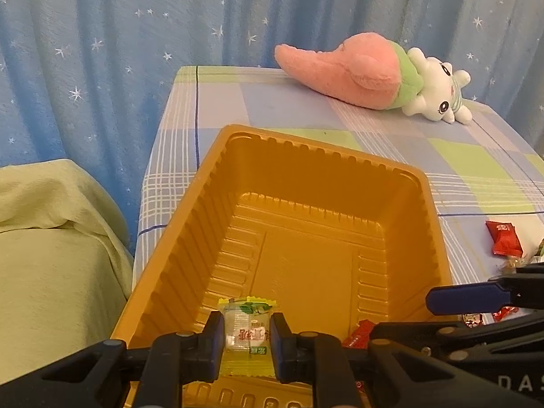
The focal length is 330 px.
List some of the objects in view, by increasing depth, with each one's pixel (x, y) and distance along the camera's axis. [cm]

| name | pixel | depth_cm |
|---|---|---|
| red candy packet | [359, 338] | 22.0 |
| red candy packet | [506, 243] | 31.2 |
| plush toy | [371, 70] | 43.3 |

